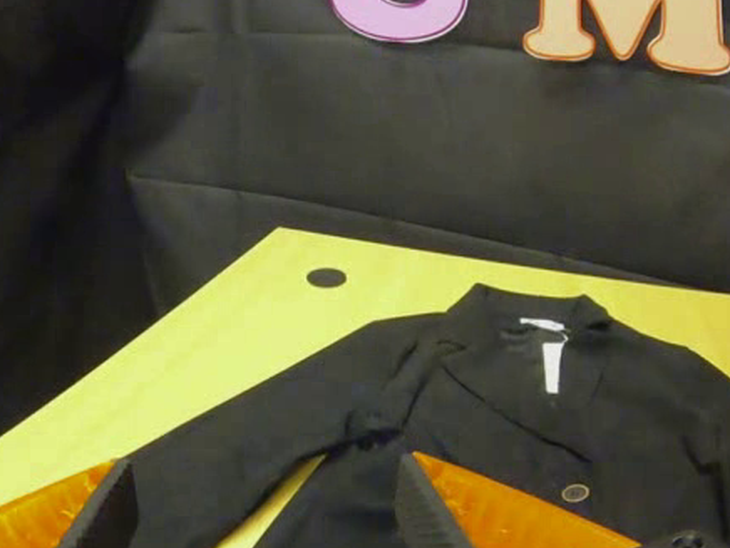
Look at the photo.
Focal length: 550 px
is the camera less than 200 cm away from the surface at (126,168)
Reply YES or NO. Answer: YES
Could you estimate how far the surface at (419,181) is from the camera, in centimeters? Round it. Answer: 90 cm
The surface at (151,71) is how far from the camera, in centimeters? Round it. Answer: 92 cm
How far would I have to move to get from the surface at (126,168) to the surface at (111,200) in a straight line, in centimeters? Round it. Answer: 9 cm
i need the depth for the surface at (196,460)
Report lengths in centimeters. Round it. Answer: 37 cm
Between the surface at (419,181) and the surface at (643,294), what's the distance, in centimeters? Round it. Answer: 44 cm
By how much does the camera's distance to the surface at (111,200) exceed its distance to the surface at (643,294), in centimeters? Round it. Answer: 33 cm
